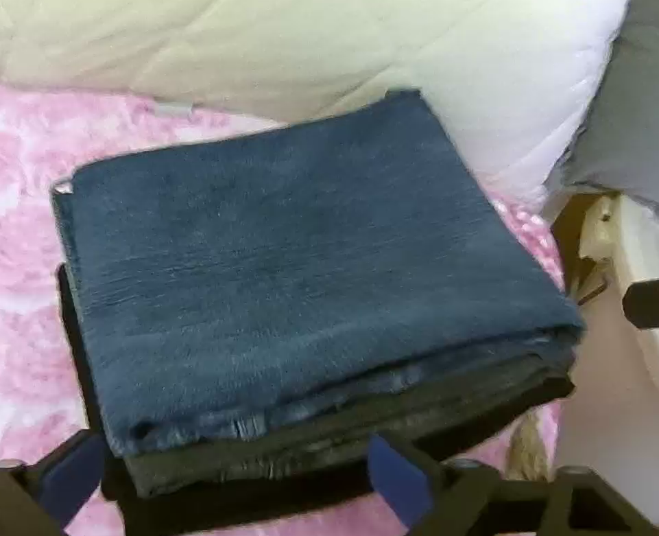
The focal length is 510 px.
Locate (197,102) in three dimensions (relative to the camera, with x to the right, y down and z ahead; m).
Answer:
(-0.149, -0.198, 0.571)

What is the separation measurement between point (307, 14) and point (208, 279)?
1.039 ft

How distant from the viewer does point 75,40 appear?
539mm

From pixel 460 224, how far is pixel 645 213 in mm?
328

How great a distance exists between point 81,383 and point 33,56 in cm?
47.4

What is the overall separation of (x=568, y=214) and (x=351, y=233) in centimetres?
42.1

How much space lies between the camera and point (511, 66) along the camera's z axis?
465 millimetres

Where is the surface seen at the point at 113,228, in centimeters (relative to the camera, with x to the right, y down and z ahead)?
(-13.8, -2.8, 31.1)

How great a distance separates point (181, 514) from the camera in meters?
0.298

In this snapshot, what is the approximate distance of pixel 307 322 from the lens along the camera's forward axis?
293mm

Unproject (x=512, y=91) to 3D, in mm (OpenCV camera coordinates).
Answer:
(190, -181, 479)

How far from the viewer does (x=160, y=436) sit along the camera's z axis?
0.818ft

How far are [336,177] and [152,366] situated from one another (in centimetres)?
19.7

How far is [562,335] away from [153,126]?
476 millimetres

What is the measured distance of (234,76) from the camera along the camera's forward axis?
20.89 inches

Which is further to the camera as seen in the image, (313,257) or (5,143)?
(5,143)

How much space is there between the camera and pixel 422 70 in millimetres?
477

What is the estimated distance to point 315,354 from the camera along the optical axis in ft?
0.891

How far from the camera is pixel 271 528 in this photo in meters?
0.319

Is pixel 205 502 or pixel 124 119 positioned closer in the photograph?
pixel 205 502
